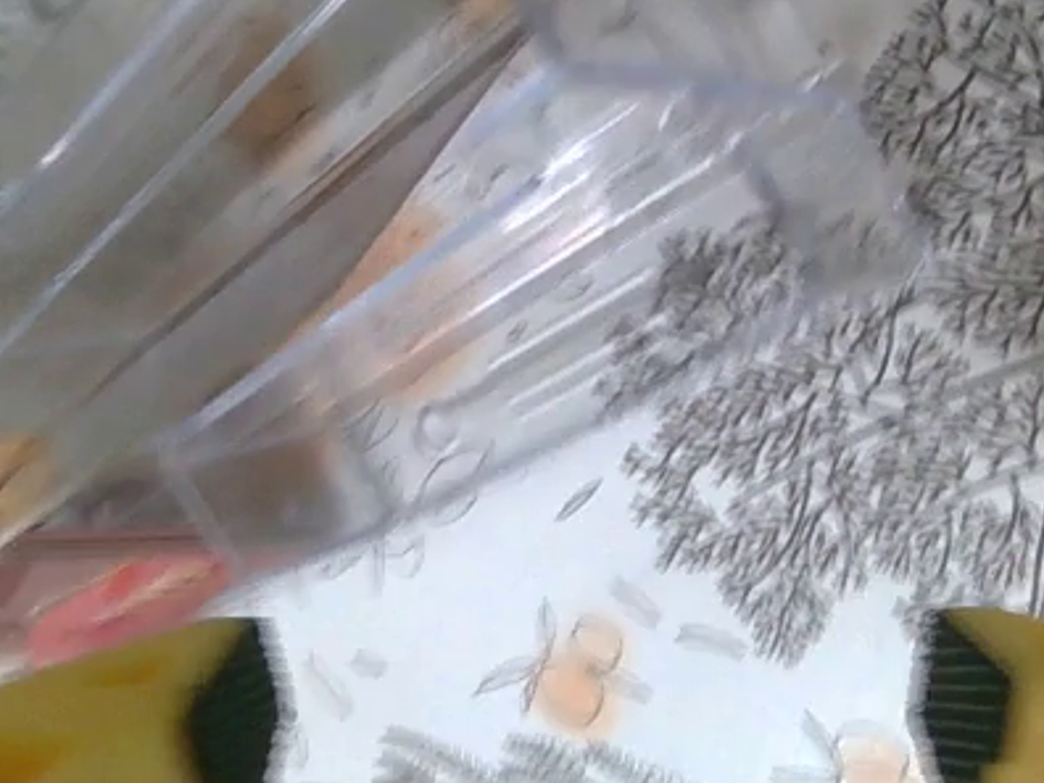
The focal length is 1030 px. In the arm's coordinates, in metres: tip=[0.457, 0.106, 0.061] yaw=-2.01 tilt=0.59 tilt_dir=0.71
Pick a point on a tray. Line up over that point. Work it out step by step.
Tray: at (267, 164)
Spot straight below the gripper: (787, 478)
Offset right in the picture ~ -0.088 m
Offset up in the picture ~ 0.037 m
Picture right, in the arm's axes = (cos(yaw), sin(yaw)) = (cos(-2.01), sin(-2.01)) = (-0.425, -0.905)
Picture up, in the arm's axes = (-sin(yaw), cos(yaw)) = (0.905, -0.425)
Move = offset right * picture right + offset up * picture up = -0.088 * (-0.425, -0.905) + 0.037 * (0.905, -0.425) = (0.071, 0.064) m
New position = tip + move = (0.457, 0.106) + (0.071, 0.064) = (0.528, 0.170) m
Length of the move = sqrt(0.071**2 + 0.064**2) = 0.096 m
Already lined up (within 0.02 m)? 0.096 >= 0.02, so no
